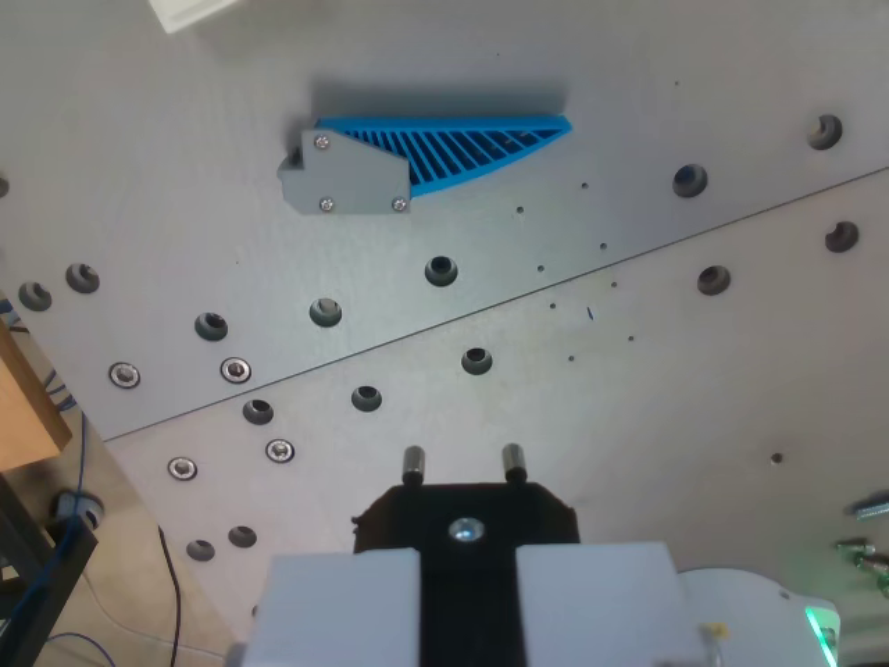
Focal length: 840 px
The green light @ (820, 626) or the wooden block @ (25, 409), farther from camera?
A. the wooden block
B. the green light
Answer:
B
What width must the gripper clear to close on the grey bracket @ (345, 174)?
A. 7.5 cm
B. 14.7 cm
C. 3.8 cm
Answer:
C
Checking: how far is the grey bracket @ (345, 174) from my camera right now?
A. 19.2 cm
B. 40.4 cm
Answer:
B
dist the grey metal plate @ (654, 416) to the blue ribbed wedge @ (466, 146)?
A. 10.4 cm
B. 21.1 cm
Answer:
B
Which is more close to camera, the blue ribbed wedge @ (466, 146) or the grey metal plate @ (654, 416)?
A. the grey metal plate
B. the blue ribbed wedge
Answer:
B
